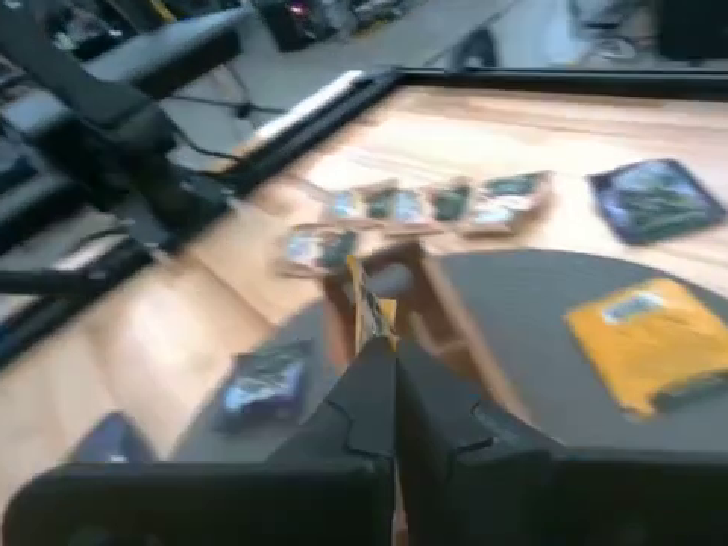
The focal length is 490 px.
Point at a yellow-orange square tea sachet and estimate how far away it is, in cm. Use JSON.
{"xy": [662, 346], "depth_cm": 25.4}
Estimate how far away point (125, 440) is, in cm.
34.7
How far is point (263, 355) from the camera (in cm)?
37.1
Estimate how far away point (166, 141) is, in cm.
54.7
